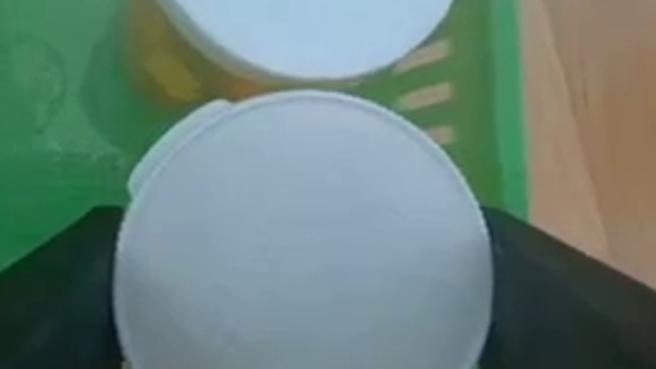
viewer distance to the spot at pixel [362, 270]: 9.8 centimeters.
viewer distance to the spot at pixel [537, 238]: 10.0 centimeters.
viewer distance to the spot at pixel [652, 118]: 20.2 centimeters.
